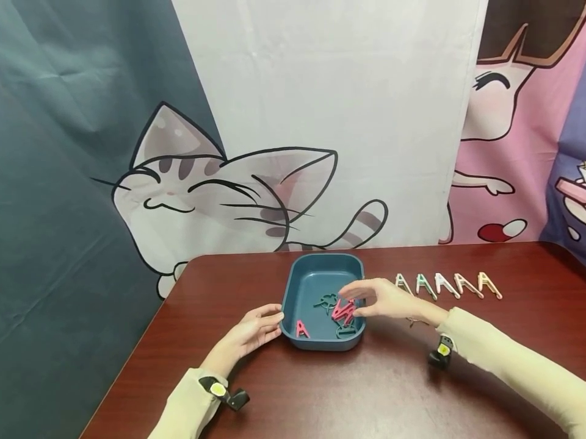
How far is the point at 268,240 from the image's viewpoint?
2.605ft

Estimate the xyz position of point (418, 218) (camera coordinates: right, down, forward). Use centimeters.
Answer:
(31.5, -0.2, 69.4)

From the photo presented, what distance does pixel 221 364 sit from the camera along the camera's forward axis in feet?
1.550

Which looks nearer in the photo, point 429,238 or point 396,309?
point 396,309

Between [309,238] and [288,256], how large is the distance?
0.087 metres

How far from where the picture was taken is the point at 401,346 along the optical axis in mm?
519

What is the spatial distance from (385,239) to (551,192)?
39.9cm

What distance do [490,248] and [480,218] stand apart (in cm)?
11.0

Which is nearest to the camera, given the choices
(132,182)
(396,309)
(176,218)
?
(396,309)

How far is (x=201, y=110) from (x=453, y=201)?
0.605 metres

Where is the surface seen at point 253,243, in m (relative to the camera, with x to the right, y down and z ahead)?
(-0.108, 0.074, 0.805)

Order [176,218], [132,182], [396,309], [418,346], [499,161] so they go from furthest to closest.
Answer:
[176,218] > [132,182] > [499,161] > [418,346] > [396,309]

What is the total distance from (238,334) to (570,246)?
792 mm

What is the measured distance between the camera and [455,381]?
0.453m

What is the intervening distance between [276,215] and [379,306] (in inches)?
14.65

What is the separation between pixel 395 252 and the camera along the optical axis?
2.477 feet

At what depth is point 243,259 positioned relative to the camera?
831 mm

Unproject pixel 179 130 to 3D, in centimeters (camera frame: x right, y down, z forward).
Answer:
(-23.5, -20.6, 61.5)

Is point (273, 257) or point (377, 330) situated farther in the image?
point (273, 257)

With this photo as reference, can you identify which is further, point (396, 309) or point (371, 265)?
point (371, 265)

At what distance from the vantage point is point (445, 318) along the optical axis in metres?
0.418

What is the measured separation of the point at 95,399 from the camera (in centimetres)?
52.3

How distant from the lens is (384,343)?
53.0 centimetres
